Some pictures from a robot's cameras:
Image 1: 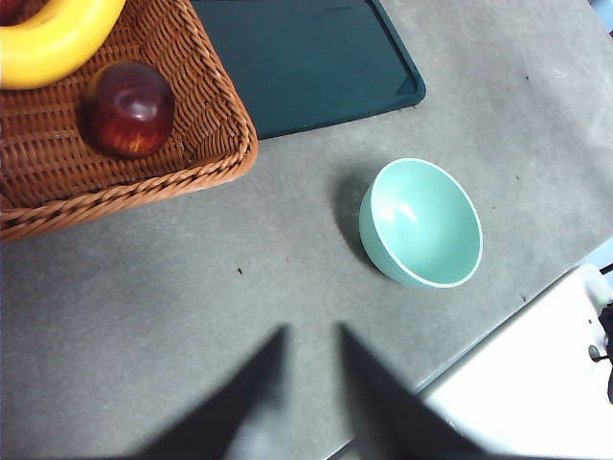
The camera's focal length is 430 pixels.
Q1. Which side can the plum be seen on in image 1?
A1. Left

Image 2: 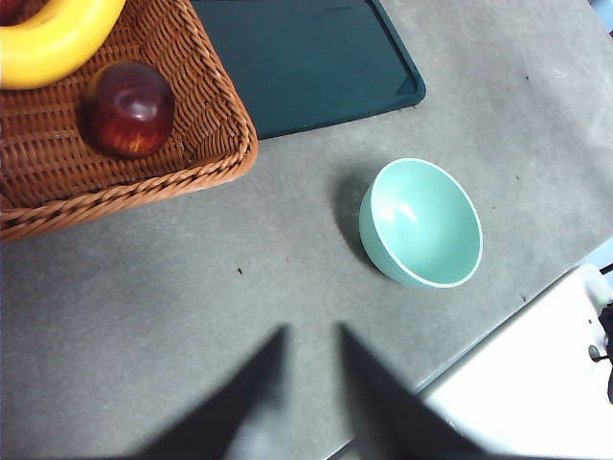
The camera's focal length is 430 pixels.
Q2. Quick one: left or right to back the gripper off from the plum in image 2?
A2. Right

